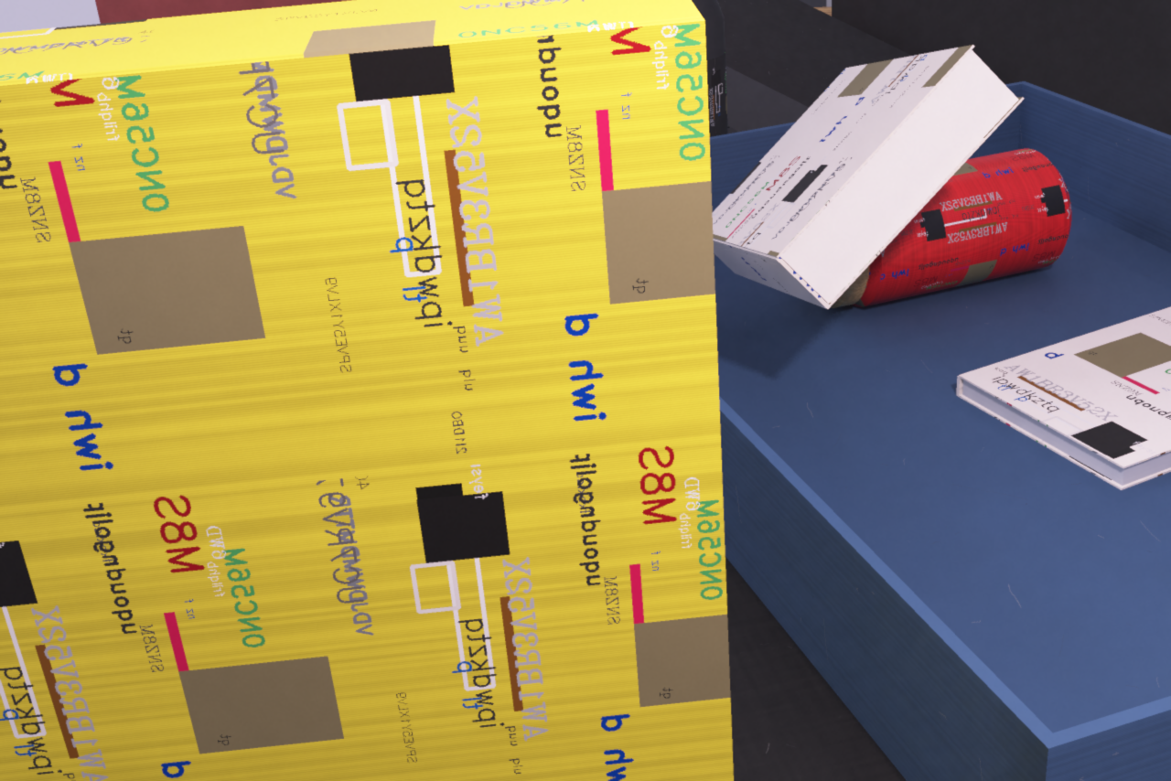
the book at pixel (857,170) depth estimate:
0.660 meters
point (225,159) to the book at pixel (857,170) straight line:
0.425 meters
camera range to point (109,18):
2.330 meters
nearest pick (point (1117,262), point (1015,23)):
point (1117,262)
point (843,378) vs point (225,159) nearer:
point (225,159)
point (1035,136) z distance from camera:
1.017 meters
